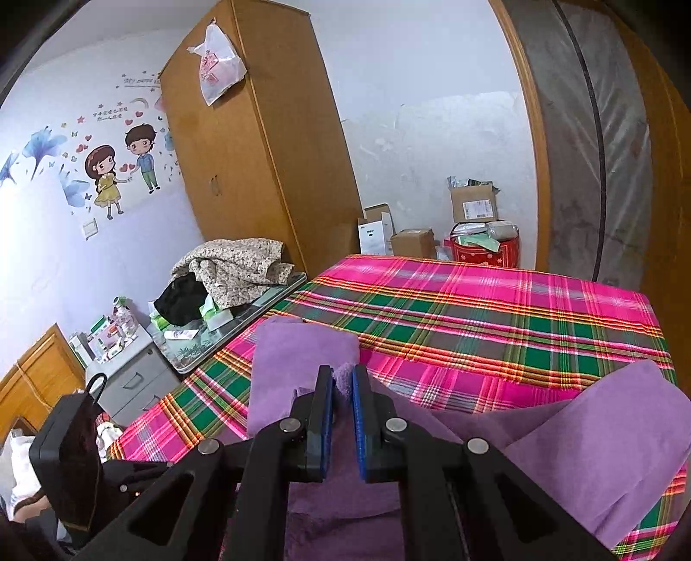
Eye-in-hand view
[request] Please tell me the depth of pixel column 419, row 161 as seen from the camera. Round it. Reply in plain English.
[reply] Depth: 112 centimetres.
[request] Say the depth of pixel column 174, row 119. Round it. Reply in plain English.
[reply] Its depth is about 103 centimetres.
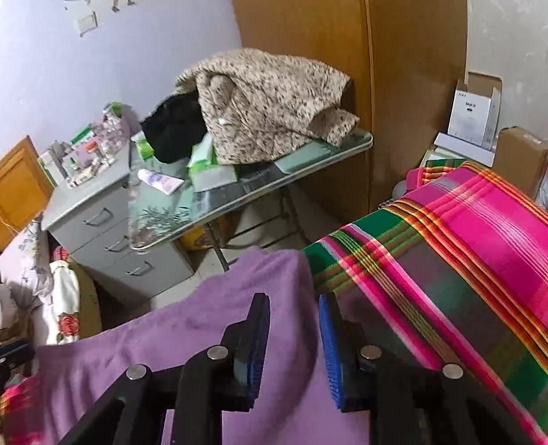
[request] Please tell me the depth of pixel column 84, row 309 as seen from the camera. Round it. Reply in plain English.
[reply] Depth: 73 centimetres.
[request] Say the depth of pixel column 256, row 205. Round it. Reply in plain English.
[reply] Its depth is about 130 centimetres.
